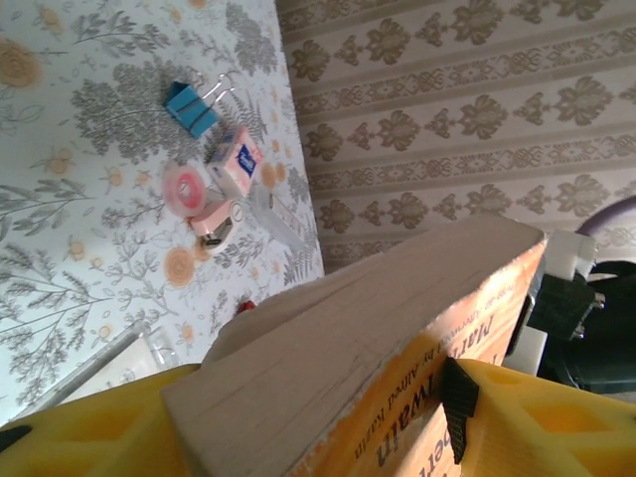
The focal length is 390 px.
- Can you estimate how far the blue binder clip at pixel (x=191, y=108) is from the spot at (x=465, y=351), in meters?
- Approx. 0.370 meters.
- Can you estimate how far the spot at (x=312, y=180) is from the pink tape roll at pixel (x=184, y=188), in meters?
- Approx. 0.381 meters.
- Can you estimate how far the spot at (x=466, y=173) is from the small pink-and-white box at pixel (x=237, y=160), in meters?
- Approx. 0.397 meters.
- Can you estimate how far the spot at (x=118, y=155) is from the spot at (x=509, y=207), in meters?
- Approx. 0.578 meters.
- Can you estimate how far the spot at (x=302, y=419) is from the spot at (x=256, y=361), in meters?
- Approx. 0.016 meters.
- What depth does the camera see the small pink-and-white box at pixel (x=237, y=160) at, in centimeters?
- Approx. 43.6 centimeters.
